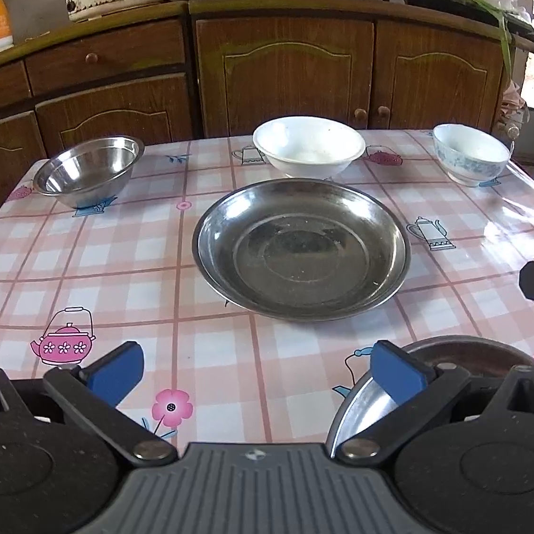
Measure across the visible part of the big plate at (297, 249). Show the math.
Real span ≈ 20.8 cm
Edge pixels: (193, 239), (409, 260)
Apparent span = sqrt((409 - 193)^2 + (260 - 239)^2) = 217 px
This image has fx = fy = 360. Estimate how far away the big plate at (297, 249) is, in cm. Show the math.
Depth = focal length * real span / apparent span = 360 * 20.8 / 217 = 34.5 cm
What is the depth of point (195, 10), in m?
0.55
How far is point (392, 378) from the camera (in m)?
0.12
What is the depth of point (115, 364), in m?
0.12
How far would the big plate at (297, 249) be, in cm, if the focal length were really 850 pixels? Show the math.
Depth = focal length * real span / apparent span = 850 * 20.8 / 217 = 81.5 cm
